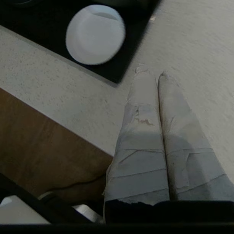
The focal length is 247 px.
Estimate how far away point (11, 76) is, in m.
0.46
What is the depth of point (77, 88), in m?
0.42
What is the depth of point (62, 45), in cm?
43.4
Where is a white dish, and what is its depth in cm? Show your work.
Position in the image: (95, 34)
Endpoints: (65, 35), (125, 35)
Span in pixels = 125 - 65 = 60 px
Physical span ≈ 10.2 cm
Distance from the camera = focal length × physical span / span in pixels = 247 × 10.2 / 60 = 42.0 cm
